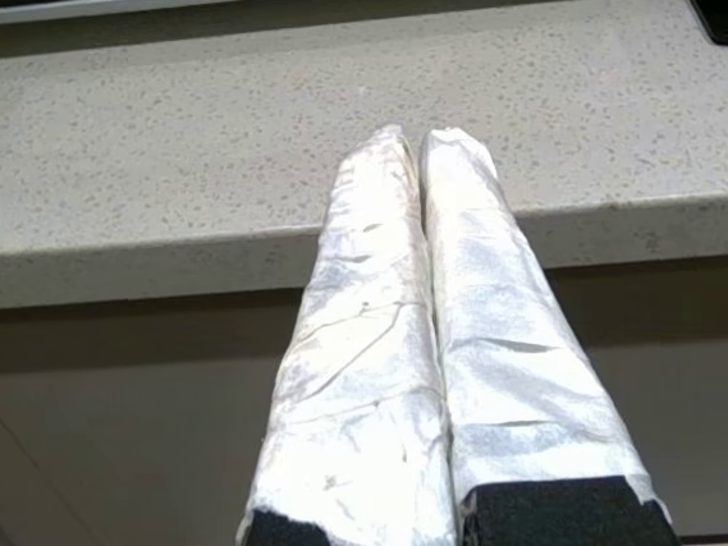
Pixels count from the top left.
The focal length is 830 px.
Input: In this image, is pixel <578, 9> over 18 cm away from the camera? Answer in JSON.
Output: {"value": true}
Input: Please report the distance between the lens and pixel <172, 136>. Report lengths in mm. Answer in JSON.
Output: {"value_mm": 420}
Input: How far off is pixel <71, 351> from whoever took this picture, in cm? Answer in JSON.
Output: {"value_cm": 46.0}
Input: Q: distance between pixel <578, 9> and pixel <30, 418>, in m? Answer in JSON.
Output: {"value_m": 0.409}
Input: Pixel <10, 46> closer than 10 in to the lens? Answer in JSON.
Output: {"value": false}
